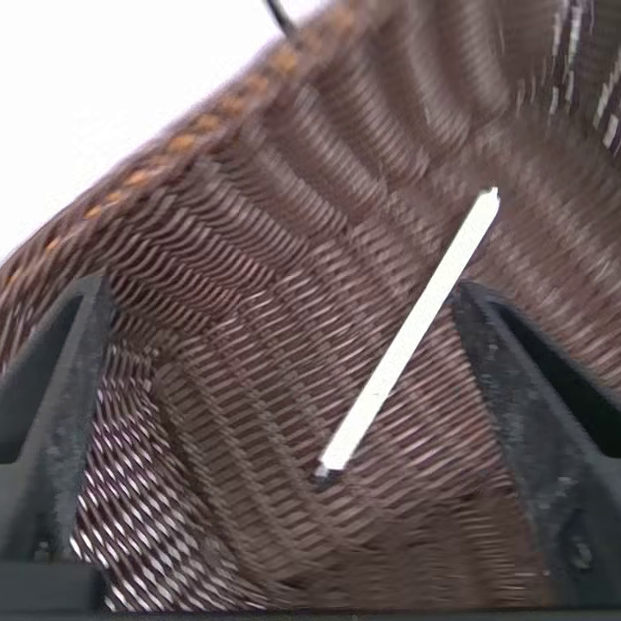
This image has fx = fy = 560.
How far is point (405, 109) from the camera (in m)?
0.216
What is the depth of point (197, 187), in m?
0.201
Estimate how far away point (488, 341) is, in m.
0.108
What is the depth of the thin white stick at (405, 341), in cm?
24.4
